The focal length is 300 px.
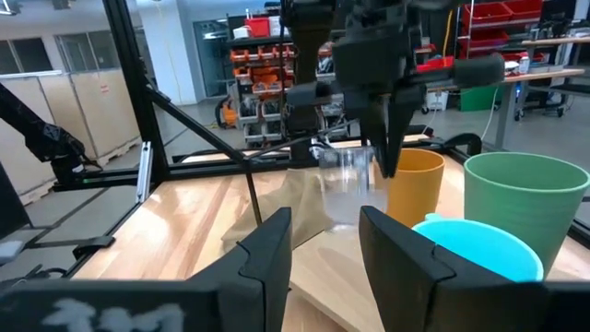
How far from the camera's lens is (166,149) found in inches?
131.71

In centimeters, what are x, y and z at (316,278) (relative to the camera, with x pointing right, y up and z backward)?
(2.2, -11.7, -31.7)

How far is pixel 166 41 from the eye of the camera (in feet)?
15.60

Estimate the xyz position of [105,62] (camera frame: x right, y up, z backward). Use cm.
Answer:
(-256.3, 141.7, -398.4)

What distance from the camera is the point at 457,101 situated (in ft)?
12.52

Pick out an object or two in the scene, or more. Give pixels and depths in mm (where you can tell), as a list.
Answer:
- green cup (521, 207): 219 mm
- orange cup (415, 185): 315 mm
- tiny clear cup (343, 185)

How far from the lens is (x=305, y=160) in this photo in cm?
71.7

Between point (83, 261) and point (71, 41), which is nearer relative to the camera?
point (83, 261)

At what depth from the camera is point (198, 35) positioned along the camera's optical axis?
15.555ft

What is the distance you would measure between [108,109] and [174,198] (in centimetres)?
353.6

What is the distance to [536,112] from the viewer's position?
359.7 cm

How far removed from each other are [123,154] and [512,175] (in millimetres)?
4142

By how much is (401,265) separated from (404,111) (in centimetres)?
21.6

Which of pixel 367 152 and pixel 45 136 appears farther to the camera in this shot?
pixel 45 136

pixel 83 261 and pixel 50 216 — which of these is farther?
pixel 50 216

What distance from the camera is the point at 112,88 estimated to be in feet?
11.51

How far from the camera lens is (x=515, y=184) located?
0.893ft

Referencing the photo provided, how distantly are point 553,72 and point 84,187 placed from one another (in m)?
2.99
